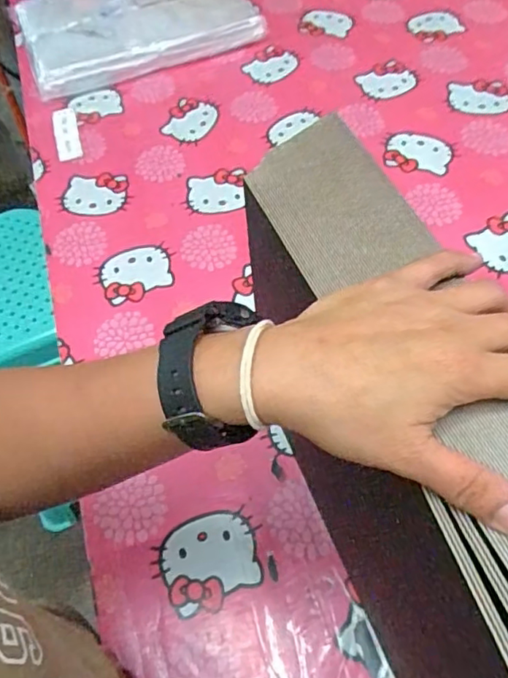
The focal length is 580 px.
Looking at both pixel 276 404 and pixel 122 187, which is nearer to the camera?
pixel 276 404

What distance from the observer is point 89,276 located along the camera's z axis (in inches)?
25.31

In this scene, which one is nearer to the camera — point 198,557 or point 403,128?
point 198,557

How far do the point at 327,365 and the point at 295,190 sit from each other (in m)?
0.134

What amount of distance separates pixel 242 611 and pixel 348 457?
0.270 meters

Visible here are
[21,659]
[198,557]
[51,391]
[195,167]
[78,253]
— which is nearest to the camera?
[21,659]

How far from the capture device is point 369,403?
0.226m

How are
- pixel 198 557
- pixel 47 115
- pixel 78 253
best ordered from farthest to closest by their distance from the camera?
pixel 47 115
pixel 78 253
pixel 198 557

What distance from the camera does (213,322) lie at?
269 mm

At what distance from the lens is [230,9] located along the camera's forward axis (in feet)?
2.745

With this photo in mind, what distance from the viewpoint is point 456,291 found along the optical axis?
0.869 feet

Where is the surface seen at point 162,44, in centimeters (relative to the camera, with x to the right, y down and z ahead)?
(-13.0, -41.7, 82.5)

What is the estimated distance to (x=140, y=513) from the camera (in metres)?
0.493

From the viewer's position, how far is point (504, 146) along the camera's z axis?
28.25 inches

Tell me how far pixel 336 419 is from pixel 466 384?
0.184ft

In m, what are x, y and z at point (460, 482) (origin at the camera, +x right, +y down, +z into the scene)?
(0.078, 0.054, 0.219)

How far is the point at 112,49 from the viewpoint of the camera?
82.1cm

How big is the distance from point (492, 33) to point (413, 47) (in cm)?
12.9

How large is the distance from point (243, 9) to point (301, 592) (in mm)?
789

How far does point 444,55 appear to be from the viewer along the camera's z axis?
0.832 meters

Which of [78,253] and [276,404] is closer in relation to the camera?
[276,404]

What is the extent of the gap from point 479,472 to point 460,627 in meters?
0.256

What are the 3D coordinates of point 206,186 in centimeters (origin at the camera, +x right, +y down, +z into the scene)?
(-5.8, -18.7, 71.2)
